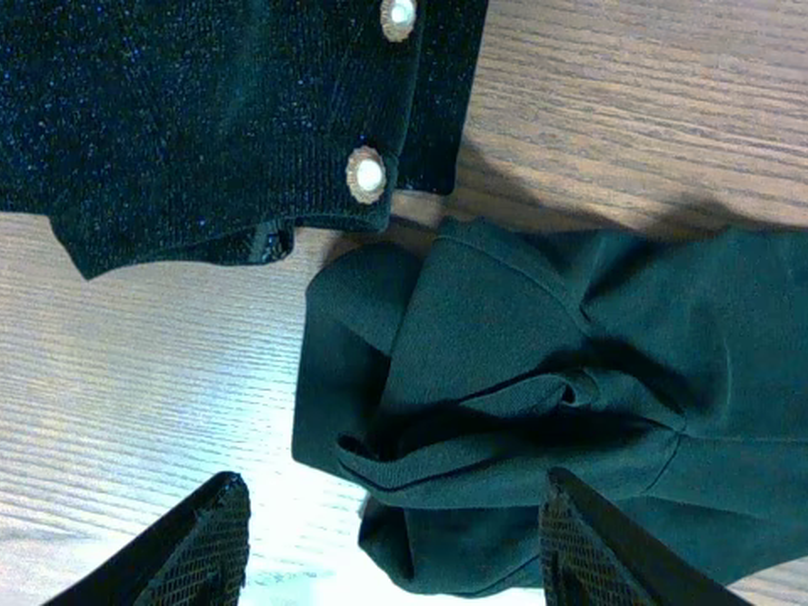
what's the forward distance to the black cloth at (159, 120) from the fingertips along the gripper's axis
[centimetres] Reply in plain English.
Only counting the approach direction, the black cloth at (159, 120) is forward of the fingertip plane by 19.0 centimeters.
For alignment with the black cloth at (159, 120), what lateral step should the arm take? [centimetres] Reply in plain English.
The lateral shift required before the jaws line up with the black cloth at (159, 120) is 10.2 centimeters to the left.
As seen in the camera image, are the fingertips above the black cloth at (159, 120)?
No.
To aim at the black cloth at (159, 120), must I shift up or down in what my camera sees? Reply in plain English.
In the gripper's camera frame, the direction toward the black cloth at (159, 120) is up.
